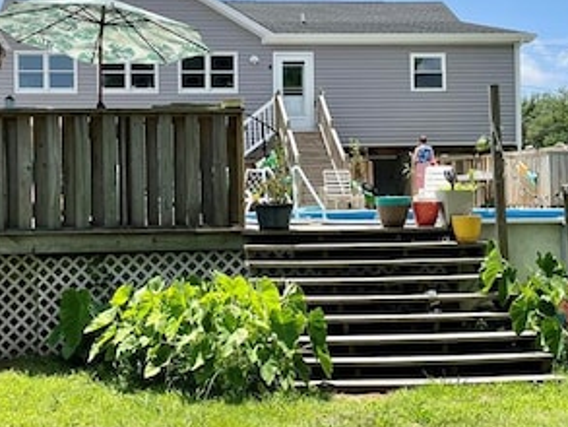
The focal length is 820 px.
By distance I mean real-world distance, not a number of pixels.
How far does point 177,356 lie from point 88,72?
1310 centimetres

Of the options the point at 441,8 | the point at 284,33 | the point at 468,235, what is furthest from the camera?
the point at 441,8

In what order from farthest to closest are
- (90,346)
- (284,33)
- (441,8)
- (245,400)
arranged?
(441,8) > (284,33) > (90,346) > (245,400)

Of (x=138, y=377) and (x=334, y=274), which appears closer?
(x=138, y=377)

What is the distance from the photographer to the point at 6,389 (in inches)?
216

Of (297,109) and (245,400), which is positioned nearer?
(245,400)

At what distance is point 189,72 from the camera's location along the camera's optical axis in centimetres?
1806

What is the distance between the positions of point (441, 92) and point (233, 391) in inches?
589

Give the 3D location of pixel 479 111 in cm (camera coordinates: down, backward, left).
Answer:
(-236, -1936, -449)

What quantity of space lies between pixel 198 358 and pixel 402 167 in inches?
569

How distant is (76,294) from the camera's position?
6.31 m

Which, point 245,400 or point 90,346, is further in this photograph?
point 90,346

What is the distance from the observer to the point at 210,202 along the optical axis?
7.08m

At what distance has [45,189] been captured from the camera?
672cm

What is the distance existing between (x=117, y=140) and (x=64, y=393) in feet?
7.72

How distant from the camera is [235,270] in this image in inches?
277

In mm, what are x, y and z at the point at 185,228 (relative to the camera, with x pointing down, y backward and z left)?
(123, -6954, 844)

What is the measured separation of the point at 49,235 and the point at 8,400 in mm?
1762

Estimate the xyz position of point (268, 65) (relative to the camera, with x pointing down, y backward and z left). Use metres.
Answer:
(-3.33, -18.45, 0.36)

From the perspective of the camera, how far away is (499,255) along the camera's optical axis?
7.07m

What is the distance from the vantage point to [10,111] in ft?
21.5

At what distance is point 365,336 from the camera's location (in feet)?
20.8

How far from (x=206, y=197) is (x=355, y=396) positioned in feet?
7.62
